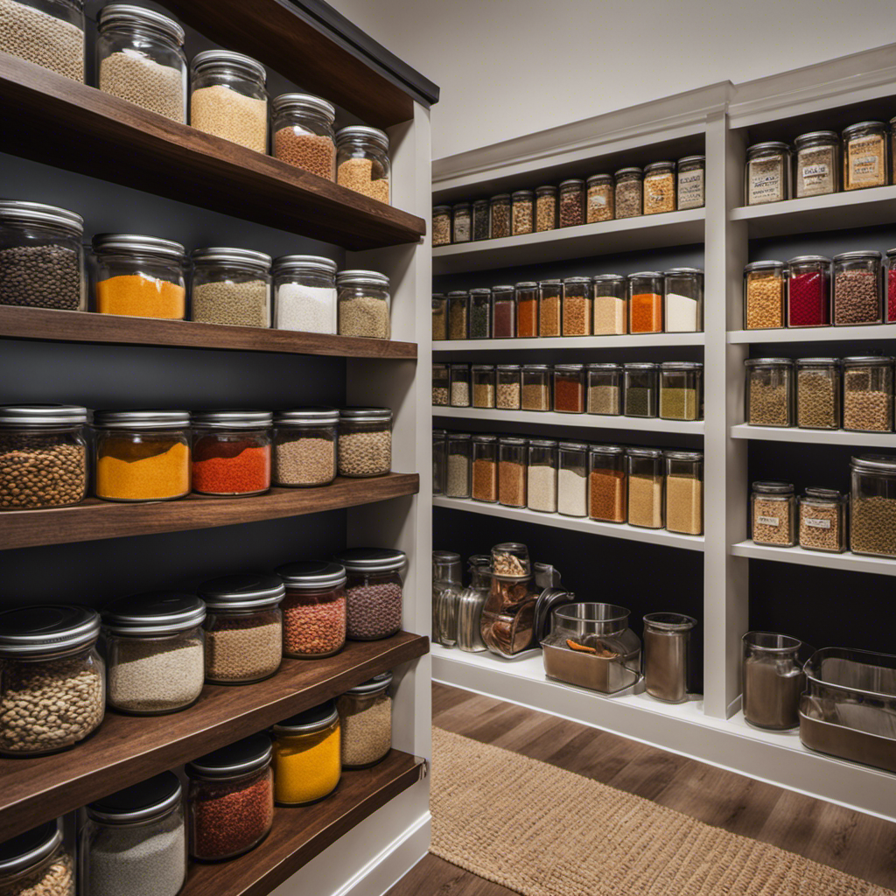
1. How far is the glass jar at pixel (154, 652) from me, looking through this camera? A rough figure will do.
About 1168 mm
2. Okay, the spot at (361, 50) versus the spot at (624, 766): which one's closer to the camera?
The spot at (361, 50)
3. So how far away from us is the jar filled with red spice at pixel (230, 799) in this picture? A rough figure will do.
About 1220 mm
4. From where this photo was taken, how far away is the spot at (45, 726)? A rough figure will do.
About 1077 mm
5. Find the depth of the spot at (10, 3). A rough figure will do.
About 1031 mm
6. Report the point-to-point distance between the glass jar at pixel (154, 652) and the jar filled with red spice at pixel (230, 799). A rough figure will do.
About 212 mm
